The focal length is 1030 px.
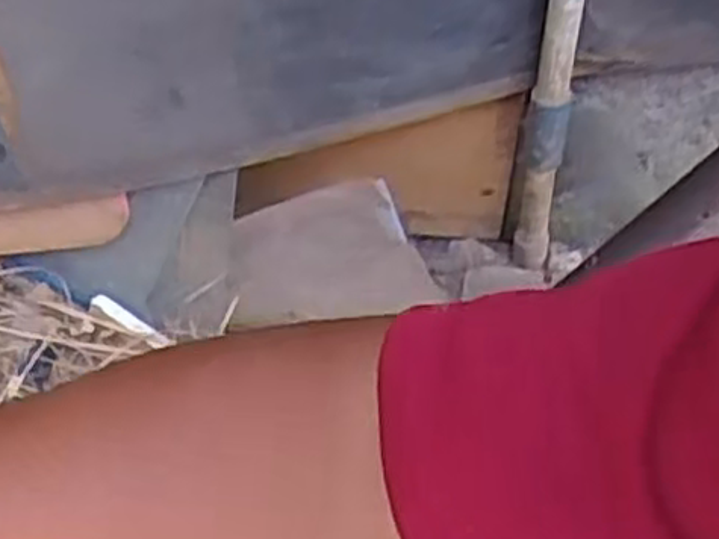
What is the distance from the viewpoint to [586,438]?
0.982ft

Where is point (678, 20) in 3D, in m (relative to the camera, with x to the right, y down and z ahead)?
(0.281, -0.223, 0.986)

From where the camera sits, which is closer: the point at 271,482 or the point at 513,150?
the point at 271,482

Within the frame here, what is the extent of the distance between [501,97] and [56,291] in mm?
486

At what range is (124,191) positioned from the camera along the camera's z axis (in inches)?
38.44

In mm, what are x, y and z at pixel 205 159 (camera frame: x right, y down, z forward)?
(-144, -103, 956)

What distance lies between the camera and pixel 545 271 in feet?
3.72

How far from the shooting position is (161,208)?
99.2 centimetres

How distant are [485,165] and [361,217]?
16.3 cm

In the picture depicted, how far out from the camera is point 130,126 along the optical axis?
3.021 ft

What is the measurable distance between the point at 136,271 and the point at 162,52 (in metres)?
0.25

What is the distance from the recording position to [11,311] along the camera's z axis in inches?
40.13

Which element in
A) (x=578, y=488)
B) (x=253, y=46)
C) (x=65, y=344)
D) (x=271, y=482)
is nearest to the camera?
(x=578, y=488)

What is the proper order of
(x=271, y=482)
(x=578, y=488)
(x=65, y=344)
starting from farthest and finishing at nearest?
1. (x=65, y=344)
2. (x=271, y=482)
3. (x=578, y=488)

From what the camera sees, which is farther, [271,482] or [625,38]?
[625,38]

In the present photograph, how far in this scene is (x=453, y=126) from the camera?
1043mm

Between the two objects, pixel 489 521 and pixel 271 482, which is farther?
pixel 271 482

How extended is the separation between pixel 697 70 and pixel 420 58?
0.27m

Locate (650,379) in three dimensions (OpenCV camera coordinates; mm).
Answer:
(76, 29, 292)

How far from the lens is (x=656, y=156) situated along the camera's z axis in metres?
1.09

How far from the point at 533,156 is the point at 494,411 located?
30.29 inches

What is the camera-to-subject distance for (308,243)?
102.3 cm

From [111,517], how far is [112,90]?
61.5cm
